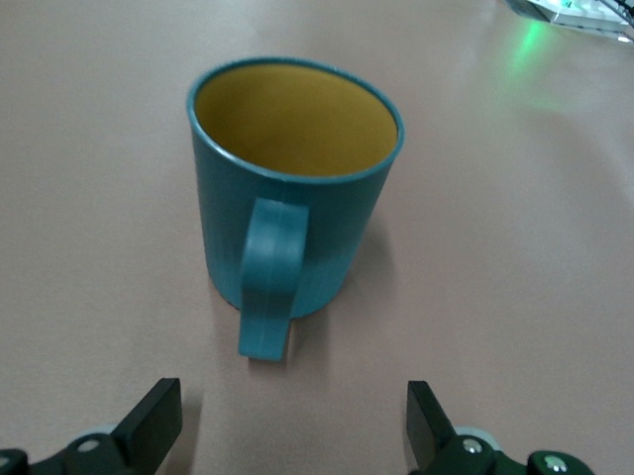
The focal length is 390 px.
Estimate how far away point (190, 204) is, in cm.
23.2
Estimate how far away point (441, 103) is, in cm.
37.7
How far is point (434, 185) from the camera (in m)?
0.286
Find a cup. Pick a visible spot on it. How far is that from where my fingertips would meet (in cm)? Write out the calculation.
Where the fingertips would meet: pixel (296, 386), depth ≈ 16.4 cm
Cup: pixel (298, 141), depth ≈ 18.9 cm
Ahead = object depth − fingertip depth = 18.9 − 16.4 = 2.5 cm
Right of the fingertips ≈ 0.0 cm
Down from the fingertips ≈ -11.2 cm
Straight-line distance = √(ahead² + right² + down²) = √(2.5² + 0.0² + (-11.2)²) = 11.5 cm
